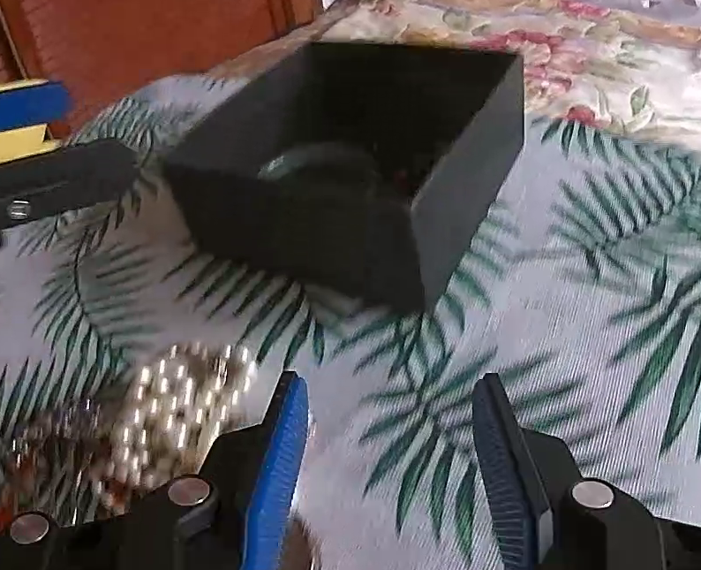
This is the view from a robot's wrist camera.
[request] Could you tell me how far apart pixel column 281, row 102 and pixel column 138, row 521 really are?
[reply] Roughly 250 mm
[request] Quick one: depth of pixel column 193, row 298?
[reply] Roughly 243 mm
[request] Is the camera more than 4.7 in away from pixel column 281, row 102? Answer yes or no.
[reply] Yes
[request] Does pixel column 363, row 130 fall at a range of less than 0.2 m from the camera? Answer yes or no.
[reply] No
